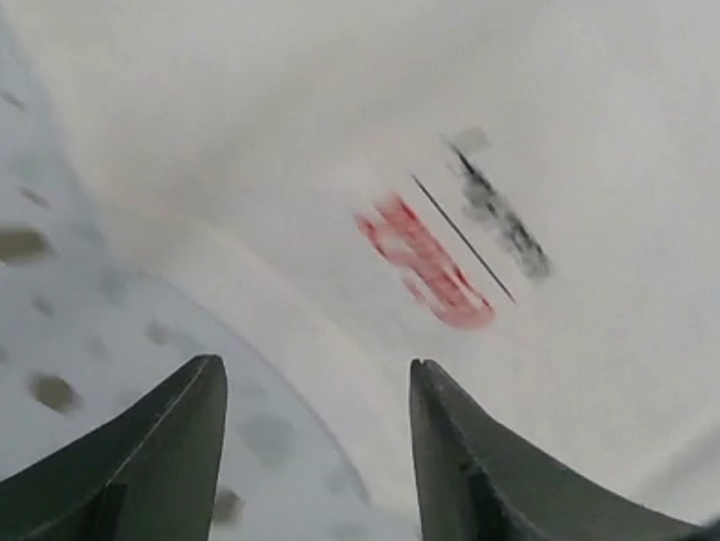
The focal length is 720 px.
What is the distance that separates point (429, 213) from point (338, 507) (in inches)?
5.18

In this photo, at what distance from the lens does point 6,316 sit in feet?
0.843

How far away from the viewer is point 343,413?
0.284m

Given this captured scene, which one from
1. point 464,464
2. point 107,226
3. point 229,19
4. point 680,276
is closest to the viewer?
point 464,464

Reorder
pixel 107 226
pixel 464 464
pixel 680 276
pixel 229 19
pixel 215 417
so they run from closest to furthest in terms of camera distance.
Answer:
1. pixel 464 464
2. pixel 215 417
3. pixel 229 19
4. pixel 107 226
5. pixel 680 276

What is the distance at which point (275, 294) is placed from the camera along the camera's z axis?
10.37 inches

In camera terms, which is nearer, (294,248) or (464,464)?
(464,464)

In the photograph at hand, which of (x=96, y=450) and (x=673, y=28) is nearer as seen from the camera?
(x=96, y=450)

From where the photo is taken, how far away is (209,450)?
0.438ft

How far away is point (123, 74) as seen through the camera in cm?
23.0

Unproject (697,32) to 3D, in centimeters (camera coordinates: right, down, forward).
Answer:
(11.6, -8.2, 24.2)

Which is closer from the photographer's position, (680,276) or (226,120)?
(226,120)

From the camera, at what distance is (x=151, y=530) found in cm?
9.3

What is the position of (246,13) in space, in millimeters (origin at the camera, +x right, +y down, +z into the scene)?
(-37, -83, 227)

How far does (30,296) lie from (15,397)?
0.140 feet

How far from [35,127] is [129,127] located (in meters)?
0.031

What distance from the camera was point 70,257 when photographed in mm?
251

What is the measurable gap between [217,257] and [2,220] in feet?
0.244

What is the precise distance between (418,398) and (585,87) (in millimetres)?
159

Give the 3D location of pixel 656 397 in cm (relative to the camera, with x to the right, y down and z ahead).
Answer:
(12.2, 5.2, 29.6)

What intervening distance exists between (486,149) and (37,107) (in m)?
0.152

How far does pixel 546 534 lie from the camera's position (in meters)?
0.063

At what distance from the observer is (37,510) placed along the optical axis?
2.92 inches
